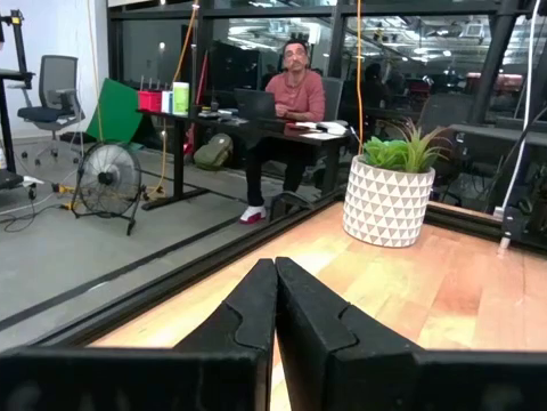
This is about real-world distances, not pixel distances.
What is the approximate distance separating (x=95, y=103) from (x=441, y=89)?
3315mm

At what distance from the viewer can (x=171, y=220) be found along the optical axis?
2.66 metres

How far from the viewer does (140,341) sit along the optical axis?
1.097 feet

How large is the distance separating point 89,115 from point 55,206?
4.833 feet

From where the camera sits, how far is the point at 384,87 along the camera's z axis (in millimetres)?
3334

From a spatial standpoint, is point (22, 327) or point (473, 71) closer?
point (22, 327)

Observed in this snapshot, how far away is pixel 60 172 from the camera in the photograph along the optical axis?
3.35 metres

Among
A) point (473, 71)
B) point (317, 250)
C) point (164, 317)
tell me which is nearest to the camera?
point (164, 317)

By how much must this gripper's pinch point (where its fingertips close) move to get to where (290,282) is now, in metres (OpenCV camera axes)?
(0.003, -0.002, -0.023)

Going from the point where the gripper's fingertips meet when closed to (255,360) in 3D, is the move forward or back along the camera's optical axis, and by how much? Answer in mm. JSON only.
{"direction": "back", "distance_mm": 76}

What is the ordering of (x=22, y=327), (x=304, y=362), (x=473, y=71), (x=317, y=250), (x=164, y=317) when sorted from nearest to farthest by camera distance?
(x=304, y=362) → (x=164, y=317) → (x=317, y=250) → (x=22, y=327) → (x=473, y=71)

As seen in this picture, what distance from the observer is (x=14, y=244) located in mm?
2054

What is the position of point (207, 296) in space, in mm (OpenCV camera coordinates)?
(-76, 104, 417)

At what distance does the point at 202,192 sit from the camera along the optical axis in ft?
10.88

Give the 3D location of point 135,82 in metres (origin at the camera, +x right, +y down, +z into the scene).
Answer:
(-1.530, -1.351, 3.951)

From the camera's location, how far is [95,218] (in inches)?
100.00

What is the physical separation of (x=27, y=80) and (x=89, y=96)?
1.35m

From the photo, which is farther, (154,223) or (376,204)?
(154,223)

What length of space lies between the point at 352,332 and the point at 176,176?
10.019 feet

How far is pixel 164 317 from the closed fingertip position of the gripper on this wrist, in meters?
0.30

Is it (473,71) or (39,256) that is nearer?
(39,256)

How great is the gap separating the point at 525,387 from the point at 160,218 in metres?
2.78

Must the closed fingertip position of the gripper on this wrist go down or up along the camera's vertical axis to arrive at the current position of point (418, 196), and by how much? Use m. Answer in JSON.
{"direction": "up", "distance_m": 0.034}

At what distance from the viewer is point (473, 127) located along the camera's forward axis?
1221mm

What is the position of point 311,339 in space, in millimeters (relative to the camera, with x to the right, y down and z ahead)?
(7, 24, 67)

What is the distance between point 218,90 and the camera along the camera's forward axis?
140.74 inches

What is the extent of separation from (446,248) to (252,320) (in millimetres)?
651
